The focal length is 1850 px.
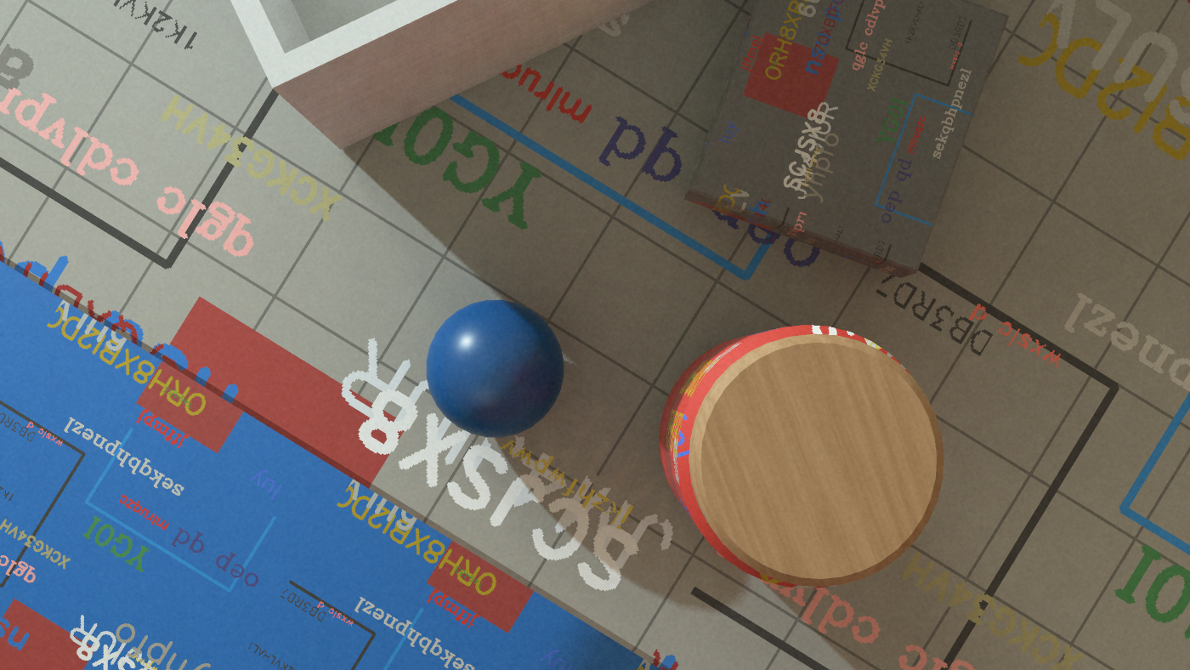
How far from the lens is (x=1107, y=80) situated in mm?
556

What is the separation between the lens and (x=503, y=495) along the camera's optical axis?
553mm

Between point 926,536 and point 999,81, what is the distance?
0.454 feet

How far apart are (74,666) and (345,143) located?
0.73 metres

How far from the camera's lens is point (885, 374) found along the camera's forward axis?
42.0 cm

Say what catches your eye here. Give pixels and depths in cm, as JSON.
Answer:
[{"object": "jar", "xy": [802, 454], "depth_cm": 41.9}]

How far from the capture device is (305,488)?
1.18 m

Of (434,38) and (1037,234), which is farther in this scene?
(1037,234)

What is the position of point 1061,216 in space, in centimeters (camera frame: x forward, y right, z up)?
(55.5, 14.0, 3.6)

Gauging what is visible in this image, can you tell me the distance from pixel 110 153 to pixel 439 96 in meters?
0.10

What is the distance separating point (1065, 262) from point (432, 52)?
205 mm

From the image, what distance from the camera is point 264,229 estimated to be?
55.4 centimetres

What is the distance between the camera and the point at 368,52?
0.45 meters

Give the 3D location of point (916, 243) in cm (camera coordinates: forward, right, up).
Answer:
(52.6, 9.1, 2.6)

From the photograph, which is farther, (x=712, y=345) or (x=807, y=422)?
(x=712, y=345)

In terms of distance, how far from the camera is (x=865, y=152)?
1.727 feet

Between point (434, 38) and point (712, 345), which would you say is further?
point (712, 345)

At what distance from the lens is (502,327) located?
1.700 ft
